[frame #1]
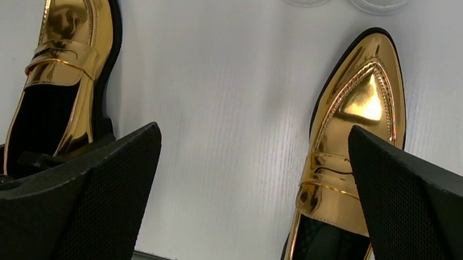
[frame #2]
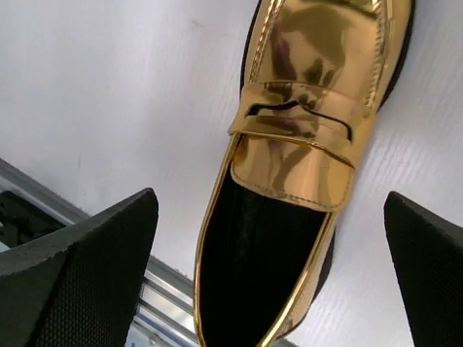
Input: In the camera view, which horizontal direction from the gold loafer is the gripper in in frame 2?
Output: left
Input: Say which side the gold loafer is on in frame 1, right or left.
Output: right
